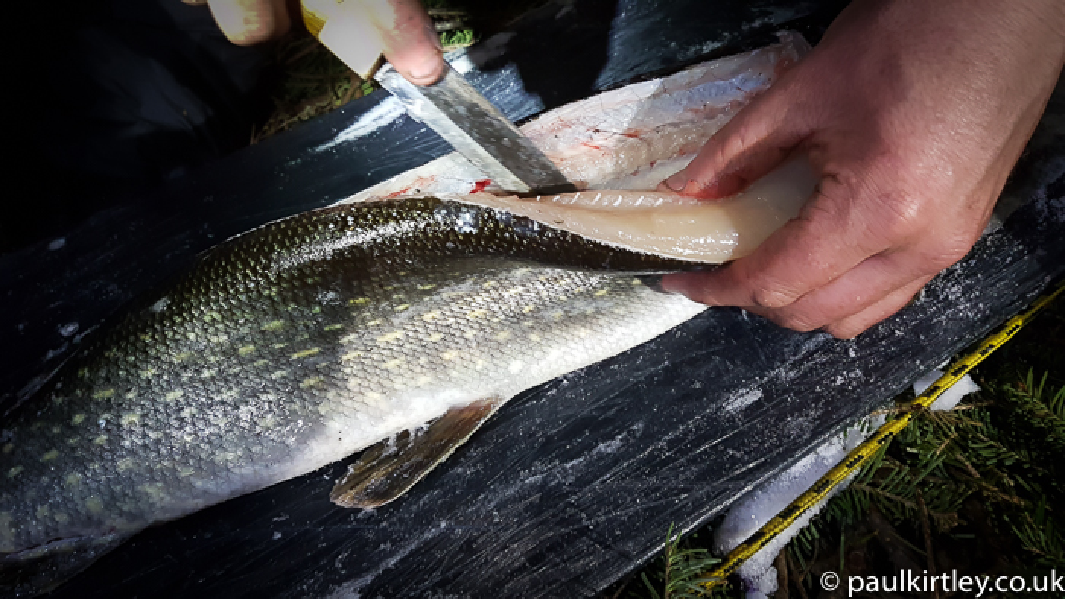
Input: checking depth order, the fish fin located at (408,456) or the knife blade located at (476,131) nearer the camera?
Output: The knife blade is nearer the lens.
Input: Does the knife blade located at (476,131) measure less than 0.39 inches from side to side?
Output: No.
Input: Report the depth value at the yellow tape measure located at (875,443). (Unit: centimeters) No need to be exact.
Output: Estimated at 30 centimeters.
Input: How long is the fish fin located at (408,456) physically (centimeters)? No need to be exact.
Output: Estimated 8 centimeters.
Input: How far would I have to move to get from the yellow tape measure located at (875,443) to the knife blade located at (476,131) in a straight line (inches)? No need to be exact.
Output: roughly 8 inches
